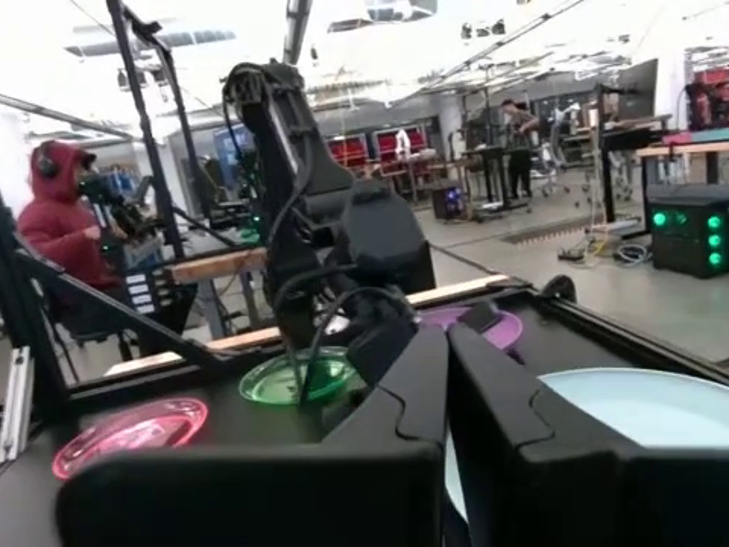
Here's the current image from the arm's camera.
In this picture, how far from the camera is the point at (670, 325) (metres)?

Roughly 2.554 m

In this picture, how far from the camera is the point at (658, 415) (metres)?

Roughly 0.411 m

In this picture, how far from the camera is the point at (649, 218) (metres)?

Roughly 3.579 m

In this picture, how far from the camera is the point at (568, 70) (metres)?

Roughly 5.412 m

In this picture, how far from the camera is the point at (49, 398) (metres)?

Roughly 0.709 m

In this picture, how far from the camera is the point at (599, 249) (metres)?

Roughly 3.948 m

